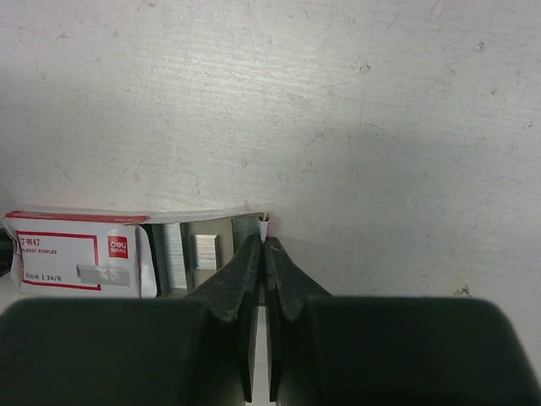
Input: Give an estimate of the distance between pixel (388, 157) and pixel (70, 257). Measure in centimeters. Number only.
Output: 14.9
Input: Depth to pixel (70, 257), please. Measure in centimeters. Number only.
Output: 15.3
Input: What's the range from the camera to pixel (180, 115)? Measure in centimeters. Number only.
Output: 14.4
